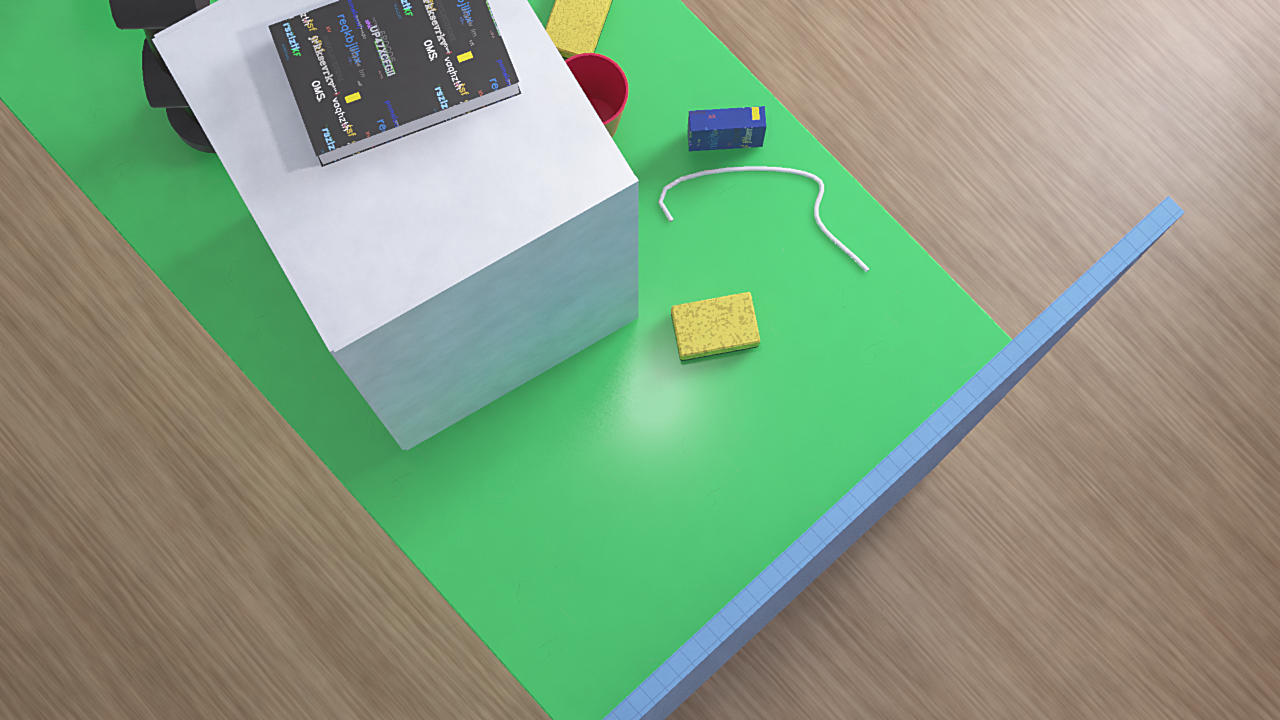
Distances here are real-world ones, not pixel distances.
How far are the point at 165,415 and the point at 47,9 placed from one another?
0.904 m

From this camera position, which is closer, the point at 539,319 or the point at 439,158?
the point at 439,158

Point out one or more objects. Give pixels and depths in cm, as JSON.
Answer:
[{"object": "box", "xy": [726, 128], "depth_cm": 222.3}]

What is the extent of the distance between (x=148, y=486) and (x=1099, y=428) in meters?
1.516

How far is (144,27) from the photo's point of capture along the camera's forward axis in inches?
80.13

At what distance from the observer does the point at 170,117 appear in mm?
2268

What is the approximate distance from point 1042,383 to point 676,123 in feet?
3.410

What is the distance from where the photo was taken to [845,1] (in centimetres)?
322.2

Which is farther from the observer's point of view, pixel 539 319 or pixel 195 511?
pixel 195 511

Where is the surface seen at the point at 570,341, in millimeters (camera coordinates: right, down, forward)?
(-78, -21, 2171)

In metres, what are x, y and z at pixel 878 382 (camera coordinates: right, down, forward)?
(0.277, 0.026, 2.237)

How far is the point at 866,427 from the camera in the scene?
222.6 cm

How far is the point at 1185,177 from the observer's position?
315.8 cm

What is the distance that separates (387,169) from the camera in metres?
1.732

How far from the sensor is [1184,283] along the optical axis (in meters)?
3.121

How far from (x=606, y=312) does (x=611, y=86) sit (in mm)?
292

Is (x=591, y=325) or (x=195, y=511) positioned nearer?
(x=591, y=325)

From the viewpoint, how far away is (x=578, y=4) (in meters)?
2.305
